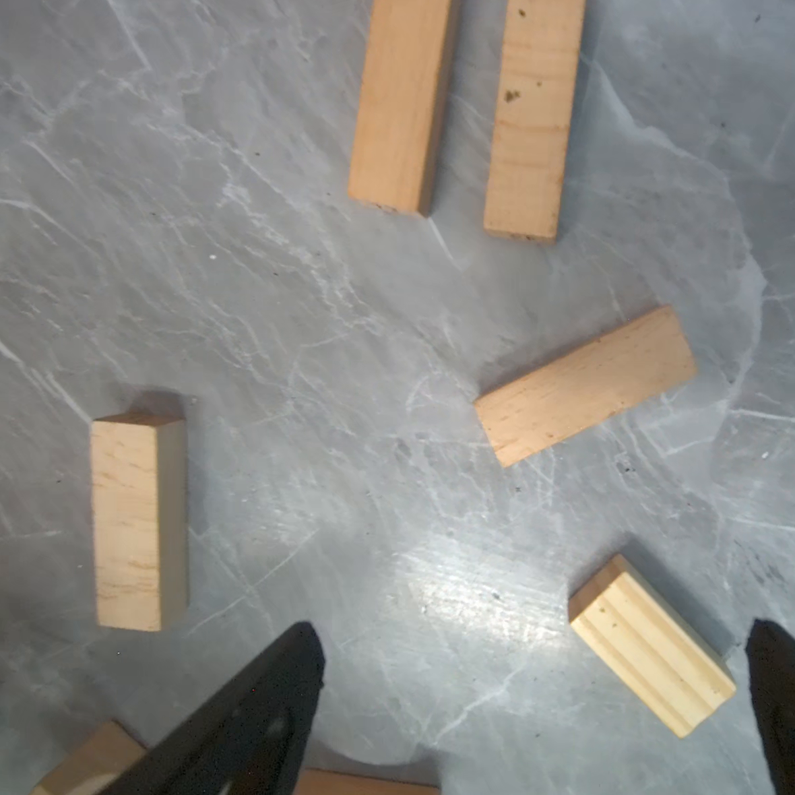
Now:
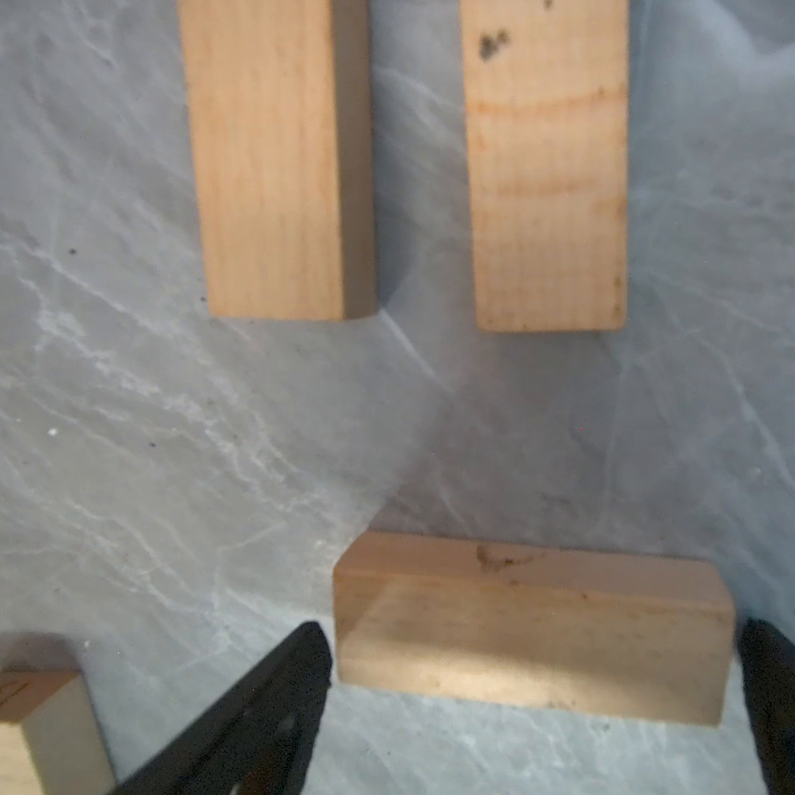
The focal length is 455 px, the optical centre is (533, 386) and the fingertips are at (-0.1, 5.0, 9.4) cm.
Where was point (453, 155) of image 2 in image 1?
[482, 145]
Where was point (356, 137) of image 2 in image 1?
[436, 125]
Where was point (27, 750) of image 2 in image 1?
[154, 447]
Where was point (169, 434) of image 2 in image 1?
[288, 269]
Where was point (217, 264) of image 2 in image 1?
[356, 170]
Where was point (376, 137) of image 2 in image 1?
[444, 128]
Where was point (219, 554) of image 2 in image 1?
[300, 349]
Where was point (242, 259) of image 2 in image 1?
[370, 169]
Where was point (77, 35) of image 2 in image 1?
[292, 43]
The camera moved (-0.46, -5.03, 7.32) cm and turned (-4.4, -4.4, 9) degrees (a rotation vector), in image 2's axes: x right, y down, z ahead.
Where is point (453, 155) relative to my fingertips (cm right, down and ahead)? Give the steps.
In image 1: (482, 145)
Lens distortion: small, but non-square pixels can throw off triangulation
Depth ≈ 8.3 cm
Right of the camera ≈ -1.5 cm
Down from the camera ≈ -3.9 cm
From the fingertips = (right, down, depth) - fingertips = (-1.5, -3.9, 8.3) - (-0.1, 5.0, 9.4) = (-1.4, -8.9, -1.1) cm
Between the fingers? no
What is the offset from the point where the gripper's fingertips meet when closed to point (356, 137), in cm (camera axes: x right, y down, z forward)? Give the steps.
In image 1: (436, 125)
Lens distortion: small
With the camera's turn undone = (436, 125) rotated by (4.4, 4.4, -9) degrees = (425, 98)
Parallax in x = 425 - 356 = 69 px
Pixels from centre = 425 - 533 = -108 px
Depth = (focal length × move right - pixels from centre × move ahead) / parallax = (455 × (-0.46) - (-108) × 7.32) / 69 = (-209.3 - (-790.56)) / 69 = 581.26 / 69 = 8.4 cm
Right of the camera ≈ -3.3 cm
Down from the camera ≈ -4.3 cm
From the fingertips = (right, down, depth) - fingertips = (-3.3, -4.3, 8.4) - (-0.1, 5.0, 9.4) = (-3.2, -9.3, -1.0) cm
Between the fingers? no
